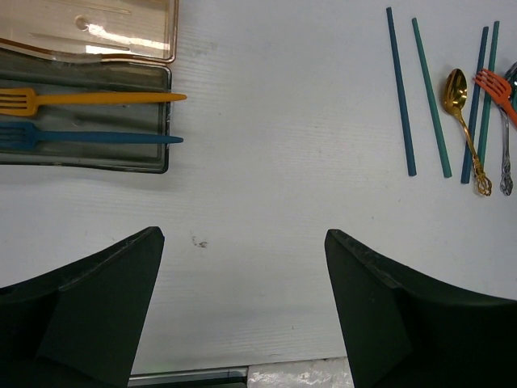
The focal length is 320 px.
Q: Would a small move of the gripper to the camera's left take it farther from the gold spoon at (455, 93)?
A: yes
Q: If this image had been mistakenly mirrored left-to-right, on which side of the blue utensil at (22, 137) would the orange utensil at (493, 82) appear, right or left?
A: left
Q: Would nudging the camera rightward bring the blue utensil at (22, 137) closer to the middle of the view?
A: no
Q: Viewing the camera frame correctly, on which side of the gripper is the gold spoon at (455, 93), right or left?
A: right
